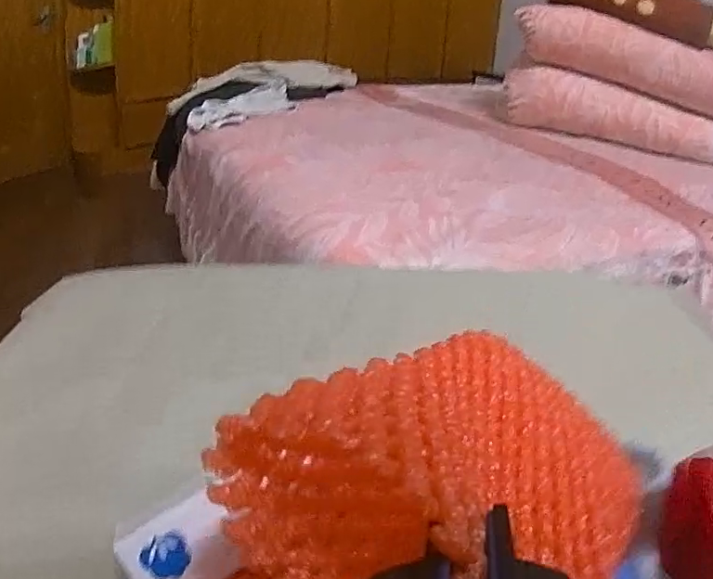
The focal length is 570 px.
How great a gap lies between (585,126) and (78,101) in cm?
273.9

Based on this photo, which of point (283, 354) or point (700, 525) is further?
point (283, 354)

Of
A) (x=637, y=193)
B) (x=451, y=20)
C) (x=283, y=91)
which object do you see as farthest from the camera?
(x=451, y=20)

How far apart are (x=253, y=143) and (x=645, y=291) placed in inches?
34.95

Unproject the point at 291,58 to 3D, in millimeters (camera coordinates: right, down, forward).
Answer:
(-408, -1317, 3072)

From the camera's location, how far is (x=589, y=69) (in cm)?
128.9

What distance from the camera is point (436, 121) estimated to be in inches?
55.63

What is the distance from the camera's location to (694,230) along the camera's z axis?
829 millimetres

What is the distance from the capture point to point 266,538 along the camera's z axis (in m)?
0.136

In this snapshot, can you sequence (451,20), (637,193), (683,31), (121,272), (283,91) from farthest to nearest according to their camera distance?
(451,20), (283,91), (683,31), (637,193), (121,272)

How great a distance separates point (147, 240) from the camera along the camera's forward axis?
2.019 meters

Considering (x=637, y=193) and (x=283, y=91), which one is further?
(x=283, y=91)

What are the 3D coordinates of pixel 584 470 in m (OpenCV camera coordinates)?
(0.063, 0.050, 0.143)

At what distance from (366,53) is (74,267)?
214.3cm

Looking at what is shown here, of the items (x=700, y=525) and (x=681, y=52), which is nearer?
(x=700, y=525)

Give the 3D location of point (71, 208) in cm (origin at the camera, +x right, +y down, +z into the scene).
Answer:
(-135.9, -42.7, 246.3)

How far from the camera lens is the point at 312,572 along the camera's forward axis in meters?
0.124

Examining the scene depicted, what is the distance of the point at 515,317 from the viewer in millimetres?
410

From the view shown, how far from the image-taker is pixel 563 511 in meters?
0.128

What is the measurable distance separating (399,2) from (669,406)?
11.051 feet

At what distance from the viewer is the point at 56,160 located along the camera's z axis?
3.129 meters

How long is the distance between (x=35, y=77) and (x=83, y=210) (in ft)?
4.019

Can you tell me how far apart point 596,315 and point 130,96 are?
9.754 feet
